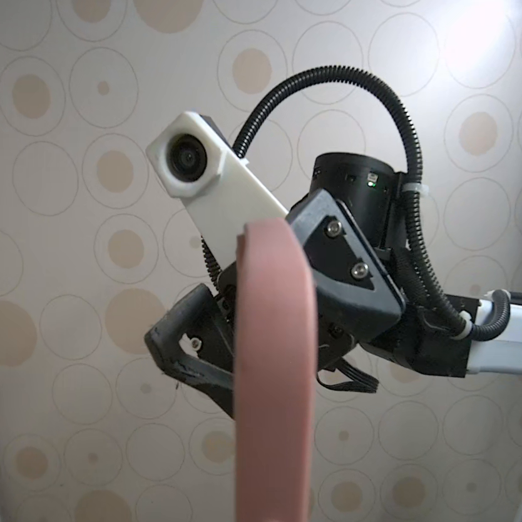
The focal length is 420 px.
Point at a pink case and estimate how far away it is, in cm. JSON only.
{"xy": [276, 295], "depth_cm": 5.8}
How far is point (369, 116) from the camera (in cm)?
63.6
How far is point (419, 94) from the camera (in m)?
0.630
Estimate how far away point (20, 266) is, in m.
0.687
